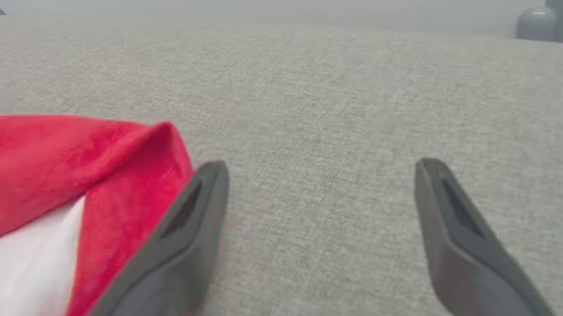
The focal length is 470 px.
Input: Judging by depth only, is the spot at (x=123, y=29) nearer to the viewer than the spot at (x=55, y=221)? Return JSON.
Output: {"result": false}
Input: Camera-to-spot at (x=511, y=303) range, in inches? Return JSON.
Output: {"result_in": 2.8}
Input: Compare the depth of the spot at (x=25, y=128) and the spot at (x=476, y=295). Which is farther? Return JSON.
Output: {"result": "spot at (x=25, y=128)"}
